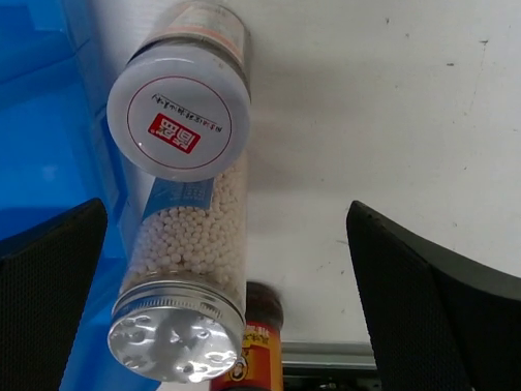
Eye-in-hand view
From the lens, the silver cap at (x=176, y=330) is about 16.2 centimeters away.
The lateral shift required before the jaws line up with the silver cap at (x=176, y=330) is 2.0 centimeters to the left.
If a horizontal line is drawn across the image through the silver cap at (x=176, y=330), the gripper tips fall above it.
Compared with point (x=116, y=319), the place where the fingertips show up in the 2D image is higher.
